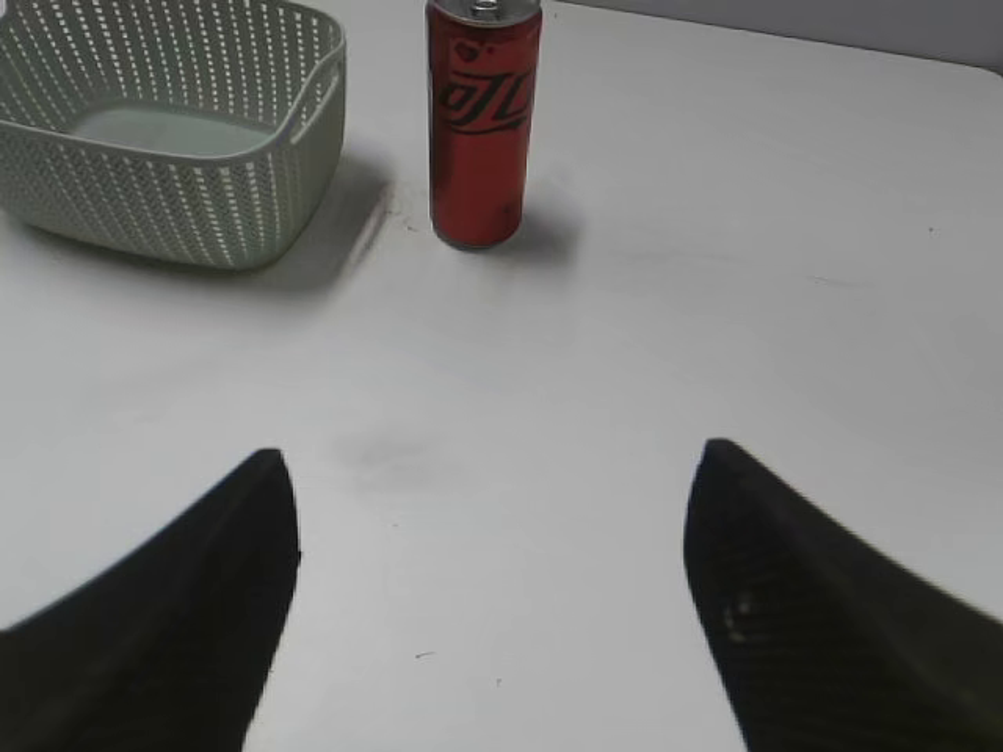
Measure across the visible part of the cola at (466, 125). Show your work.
Physical size ≈ 5.1 cm
Edges: (430, 125), (530, 125)
Size in the image = 530 − 430 = 100 px
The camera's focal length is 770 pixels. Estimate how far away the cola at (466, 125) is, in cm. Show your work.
Distance = focal length × physical size ÷ size in the image = 770 × 5.1 ÷ 100 = 39.3 cm
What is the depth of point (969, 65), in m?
0.605
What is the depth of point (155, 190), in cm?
36.0
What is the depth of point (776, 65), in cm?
58.8
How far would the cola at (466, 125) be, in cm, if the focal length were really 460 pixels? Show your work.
Distance = focal length × physical size ÷ size in the image = 460 × 5.1 ÷ 100 = 23.5 cm
